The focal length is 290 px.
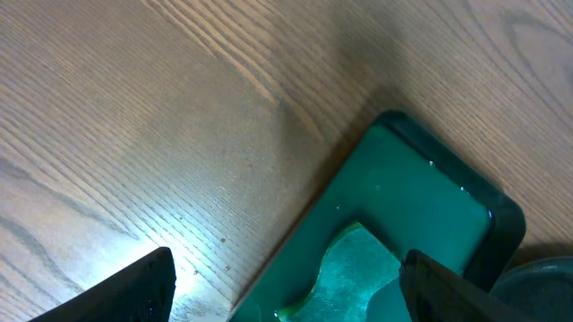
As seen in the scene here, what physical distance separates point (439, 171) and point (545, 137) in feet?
0.468

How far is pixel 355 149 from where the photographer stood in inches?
11.72

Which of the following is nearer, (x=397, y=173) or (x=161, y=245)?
(x=161, y=245)

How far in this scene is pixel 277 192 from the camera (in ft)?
0.944

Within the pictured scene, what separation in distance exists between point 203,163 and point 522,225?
0.314 m

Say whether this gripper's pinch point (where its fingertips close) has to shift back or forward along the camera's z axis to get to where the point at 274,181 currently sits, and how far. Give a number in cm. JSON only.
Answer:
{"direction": "forward", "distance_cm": 19.3}

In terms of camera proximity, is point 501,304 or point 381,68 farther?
point 381,68

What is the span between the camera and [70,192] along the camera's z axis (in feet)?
0.863

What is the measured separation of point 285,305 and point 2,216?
0.877 ft

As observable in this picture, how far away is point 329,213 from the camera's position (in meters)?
0.292

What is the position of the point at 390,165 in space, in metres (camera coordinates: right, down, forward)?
(0.106, 0.003, 0.302)

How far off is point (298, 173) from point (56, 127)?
22.9 centimetres

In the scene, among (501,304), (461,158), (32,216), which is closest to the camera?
(501,304)

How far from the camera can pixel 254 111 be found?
28.9 centimetres

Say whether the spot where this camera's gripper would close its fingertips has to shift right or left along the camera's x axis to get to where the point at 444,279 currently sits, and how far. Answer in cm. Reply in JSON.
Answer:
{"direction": "right", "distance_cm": 4.0}

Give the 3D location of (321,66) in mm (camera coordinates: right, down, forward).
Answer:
(34, -99, 301)

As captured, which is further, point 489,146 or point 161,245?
point 489,146

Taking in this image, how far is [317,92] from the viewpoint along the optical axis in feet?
0.980

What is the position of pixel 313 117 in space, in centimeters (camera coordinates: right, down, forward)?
(2.5, -4.5, 29.7)

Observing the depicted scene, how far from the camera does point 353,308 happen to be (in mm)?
265

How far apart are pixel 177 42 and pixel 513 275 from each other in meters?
0.424

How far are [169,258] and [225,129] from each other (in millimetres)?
202

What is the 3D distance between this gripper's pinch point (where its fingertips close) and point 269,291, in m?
0.205

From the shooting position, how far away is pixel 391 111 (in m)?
0.296

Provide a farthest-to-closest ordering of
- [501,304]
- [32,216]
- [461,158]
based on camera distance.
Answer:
1. [461,158]
2. [32,216]
3. [501,304]

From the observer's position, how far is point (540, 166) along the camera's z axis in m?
0.328

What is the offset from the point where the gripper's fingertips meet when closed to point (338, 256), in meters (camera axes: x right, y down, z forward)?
(0.046, 0.053, 0.170)
